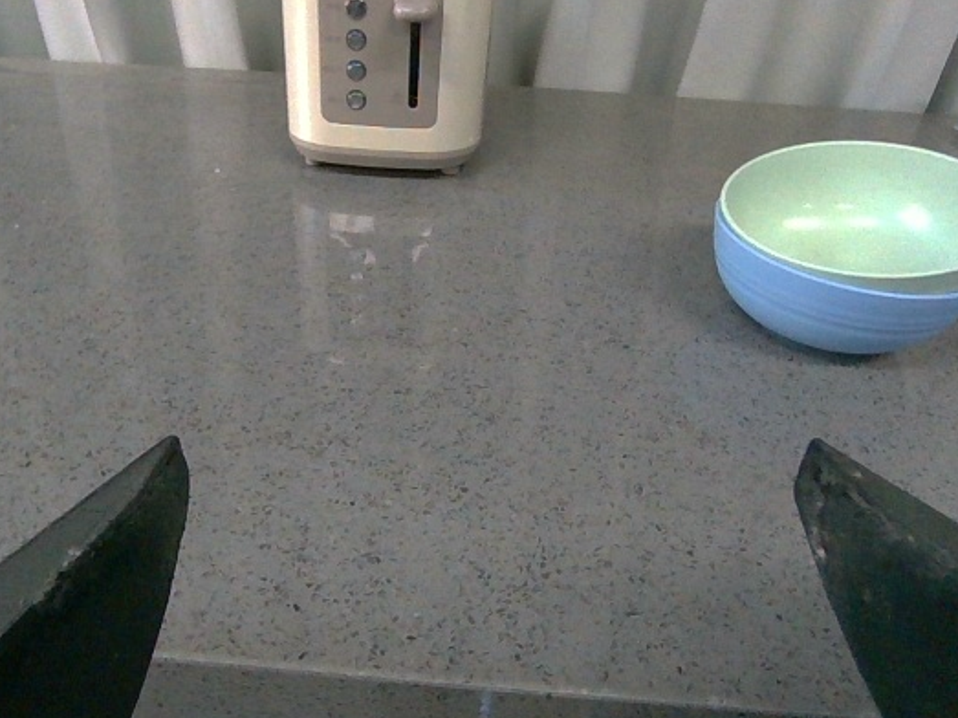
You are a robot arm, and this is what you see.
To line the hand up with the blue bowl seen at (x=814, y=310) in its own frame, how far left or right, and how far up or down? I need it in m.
right: 0.187 meters, down: 0.109 meters
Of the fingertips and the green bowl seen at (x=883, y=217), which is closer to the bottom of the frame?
the fingertips
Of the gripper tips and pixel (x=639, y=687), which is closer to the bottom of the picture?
pixel (x=639, y=687)
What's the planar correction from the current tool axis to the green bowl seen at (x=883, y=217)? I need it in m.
right: 0.265 meters, down: 0.095 meters
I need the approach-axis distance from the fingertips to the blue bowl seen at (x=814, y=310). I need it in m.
0.232 meters
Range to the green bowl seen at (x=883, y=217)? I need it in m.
0.425 meters
